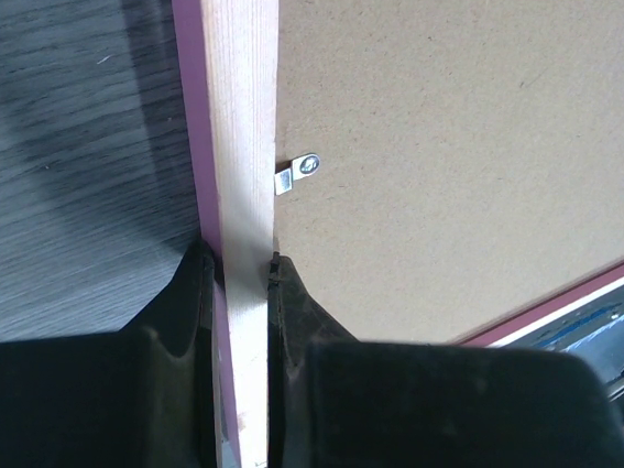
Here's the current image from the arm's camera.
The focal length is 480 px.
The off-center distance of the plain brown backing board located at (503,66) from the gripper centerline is 78 mm to the right.
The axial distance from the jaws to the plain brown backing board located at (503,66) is 43 mm.
